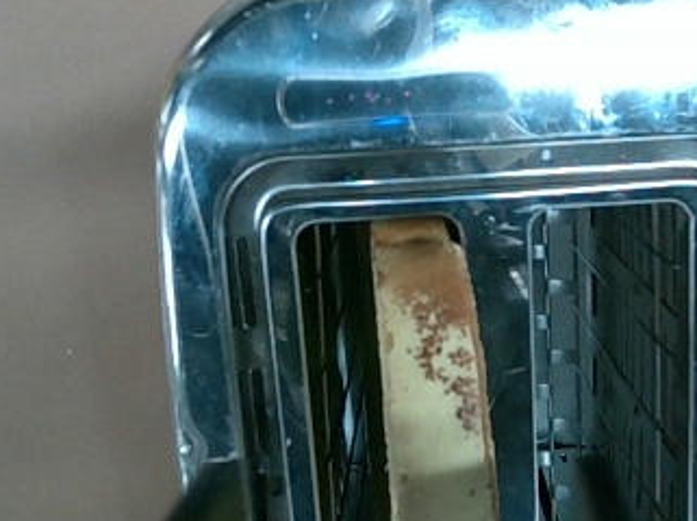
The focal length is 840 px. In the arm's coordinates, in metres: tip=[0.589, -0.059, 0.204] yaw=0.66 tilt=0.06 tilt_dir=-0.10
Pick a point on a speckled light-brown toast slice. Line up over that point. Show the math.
Speckled light-brown toast slice: at (435, 446)
Where the gripper would land: (410, 493)
Error right in the picture ~ 0.005 m
Error up in the picture ~ 0.010 m
Picture right, in the arm's axes = (cos(yaw), sin(yaw)) = (cos(0.66), sin(0.66)) = (0.790, 0.613)
Picture up, in the arm's axes = (-sin(yaw), cos(yaw)) = (-0.613, 0.790)
Move = error right * picture right + error up * picture up = 0.005 * (0.790, 0.613) + 0.010 * (-0.613, 0.790) = (-0.002, 0.011) m
New position = tip + move = (0.589, -0.059) + (-0.002, 0.011) = (0.587, -0.048) m
Distance to move = sqrt((-0.002)**2 + 0.011**2) = 0.011 m
Lined up to begin with (within 0.02 m)? 0.011 < 0.02, so yes
